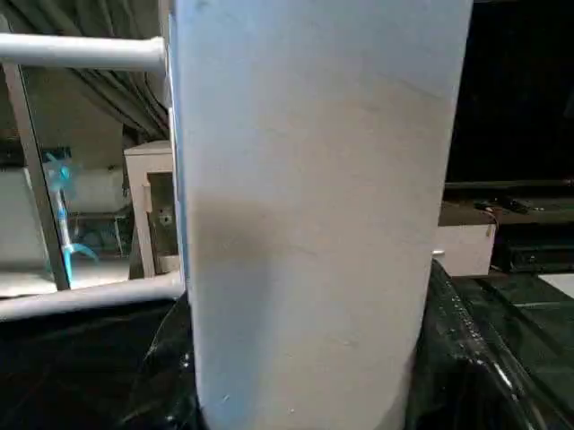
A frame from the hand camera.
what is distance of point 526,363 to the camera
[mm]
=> 405mm
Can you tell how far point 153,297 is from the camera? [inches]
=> 22.2in
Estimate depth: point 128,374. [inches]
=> 16.0in
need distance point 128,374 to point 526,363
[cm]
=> 46.0cm
